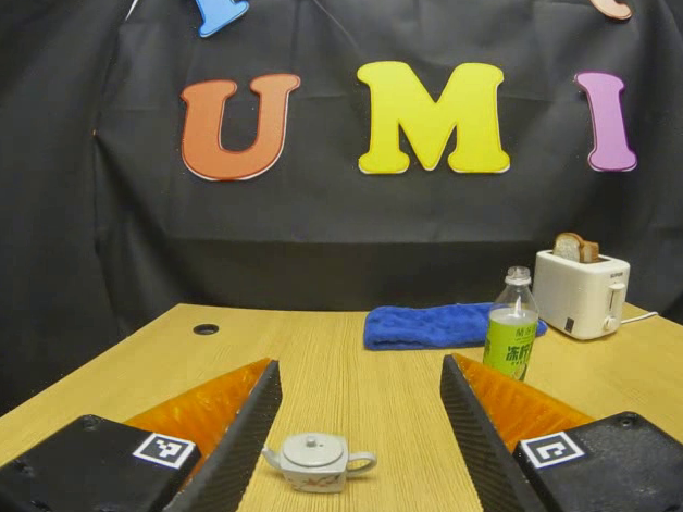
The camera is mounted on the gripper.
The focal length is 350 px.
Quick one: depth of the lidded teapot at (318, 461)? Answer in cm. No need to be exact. Roughly 21cm from the viewpoint.
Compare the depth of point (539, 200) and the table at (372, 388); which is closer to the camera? the table at (372, 388)
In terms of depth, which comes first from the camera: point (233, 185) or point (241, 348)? Point (241, 348) is closest.
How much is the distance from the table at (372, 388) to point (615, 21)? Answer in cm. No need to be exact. Best guess: 112cm.
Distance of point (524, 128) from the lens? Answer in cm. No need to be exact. About 65cm from the camera.
